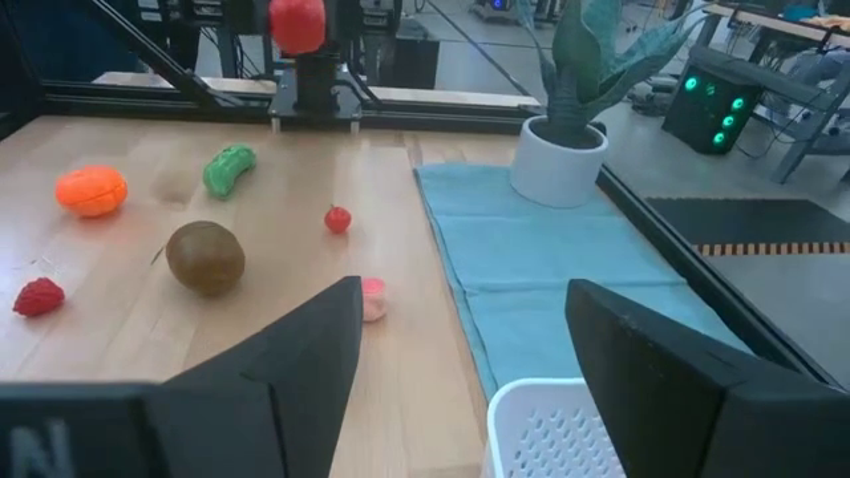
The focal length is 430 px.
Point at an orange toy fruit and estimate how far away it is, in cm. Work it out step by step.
Pixel: (93, 186)
Endpoints: (91, 166), (91, 217)
Size in the image = 217 - 166 = 51 px
Physical size ~ 4.6 cm
Distance from the camera = focal length * physical size / size in the image = 430 * 4.6 / 51 = 38.8 cm
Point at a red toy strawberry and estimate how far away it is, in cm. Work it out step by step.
Pixel: (40, 299)
Endpoints: (29, 282), (44, 312)
Size in the image = sqrt((44 - 29)**2 + (312 - 282)**2) = 34 px
Physical size ~ 2.3 cm
Distance from the camera = focal length * physical size / size in the image = 430 * 2.3 / 34 = 29.1 cm
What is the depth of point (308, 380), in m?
0.074
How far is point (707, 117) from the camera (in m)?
2.882
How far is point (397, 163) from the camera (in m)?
0.547
